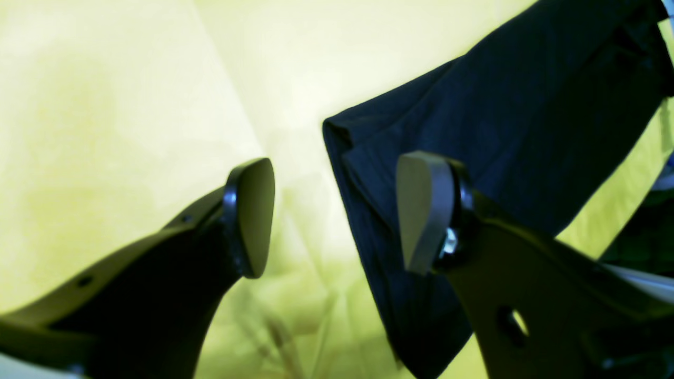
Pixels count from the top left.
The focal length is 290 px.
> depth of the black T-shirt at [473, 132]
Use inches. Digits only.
9.3
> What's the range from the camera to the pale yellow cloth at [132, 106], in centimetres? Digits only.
12.6
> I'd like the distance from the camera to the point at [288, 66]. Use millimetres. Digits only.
162
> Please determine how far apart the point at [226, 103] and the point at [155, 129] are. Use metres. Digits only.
0.035
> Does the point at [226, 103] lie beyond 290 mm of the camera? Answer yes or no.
no
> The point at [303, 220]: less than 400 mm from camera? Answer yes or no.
yes
